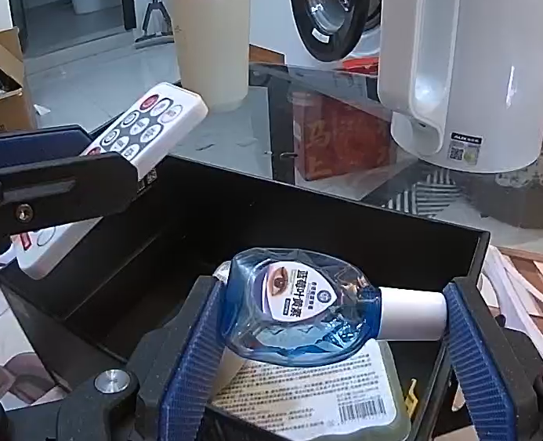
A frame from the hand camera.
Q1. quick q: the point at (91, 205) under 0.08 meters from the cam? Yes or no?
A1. no

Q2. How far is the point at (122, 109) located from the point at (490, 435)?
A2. about 177.6 centimeters

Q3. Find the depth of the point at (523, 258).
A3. about 27.6 centimeters

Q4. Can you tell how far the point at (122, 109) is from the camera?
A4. about 169.0 centimeters

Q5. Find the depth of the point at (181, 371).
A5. about 8.8 centimeters

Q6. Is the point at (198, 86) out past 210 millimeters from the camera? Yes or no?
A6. yes

